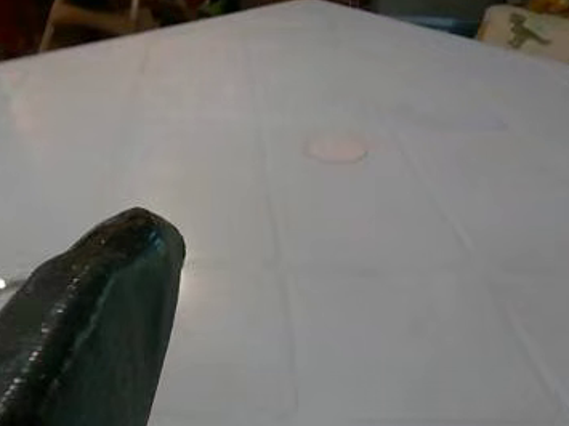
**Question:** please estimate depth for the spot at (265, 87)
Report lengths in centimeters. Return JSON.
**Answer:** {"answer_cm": 66.9}

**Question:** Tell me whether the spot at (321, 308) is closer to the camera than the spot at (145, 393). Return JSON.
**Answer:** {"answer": false}

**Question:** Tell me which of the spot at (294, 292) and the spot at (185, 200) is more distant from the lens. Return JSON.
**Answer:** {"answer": "spot at (185, 200)"}

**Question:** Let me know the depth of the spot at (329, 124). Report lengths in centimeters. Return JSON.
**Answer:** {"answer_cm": 57.3}

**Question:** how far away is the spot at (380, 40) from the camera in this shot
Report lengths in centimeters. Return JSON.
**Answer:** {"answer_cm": 86.0}

